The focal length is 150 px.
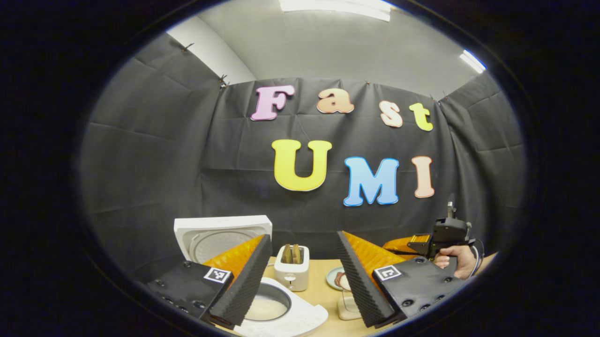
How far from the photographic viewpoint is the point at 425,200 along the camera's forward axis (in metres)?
0.778

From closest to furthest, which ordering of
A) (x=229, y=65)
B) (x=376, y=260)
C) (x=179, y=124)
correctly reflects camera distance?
(x=376, y=260) → (x=179, y=124) → (x=229, y=65)

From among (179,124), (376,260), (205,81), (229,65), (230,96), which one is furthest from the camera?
(229,65)

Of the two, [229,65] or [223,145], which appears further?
[229,65]

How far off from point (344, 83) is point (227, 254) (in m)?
1.306

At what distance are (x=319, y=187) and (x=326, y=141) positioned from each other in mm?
330

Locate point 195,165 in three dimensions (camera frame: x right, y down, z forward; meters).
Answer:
(-0.703, -0.040, 0.824)

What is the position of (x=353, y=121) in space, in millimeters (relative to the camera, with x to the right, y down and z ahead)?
(352, -376, 914)

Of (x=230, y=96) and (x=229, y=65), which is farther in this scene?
(x=229, y=65)

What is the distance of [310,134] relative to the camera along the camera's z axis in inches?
36.71

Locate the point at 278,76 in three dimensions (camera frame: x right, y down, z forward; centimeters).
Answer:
(-40.5, -196.6, 220.6)

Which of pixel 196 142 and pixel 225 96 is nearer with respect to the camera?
pixel 196 142

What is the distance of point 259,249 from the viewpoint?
112 mm

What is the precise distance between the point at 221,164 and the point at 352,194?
866mm

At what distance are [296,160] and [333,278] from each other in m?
0.797

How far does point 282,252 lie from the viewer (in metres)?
0.555

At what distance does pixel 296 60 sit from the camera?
1768mm

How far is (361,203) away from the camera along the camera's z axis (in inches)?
32.94

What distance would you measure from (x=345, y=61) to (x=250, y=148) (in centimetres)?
216.6

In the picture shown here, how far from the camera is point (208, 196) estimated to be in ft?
2.834

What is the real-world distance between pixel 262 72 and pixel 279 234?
282.4 cm

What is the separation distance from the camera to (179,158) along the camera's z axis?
2.262ft

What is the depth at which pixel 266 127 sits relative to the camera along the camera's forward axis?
37.70 inches
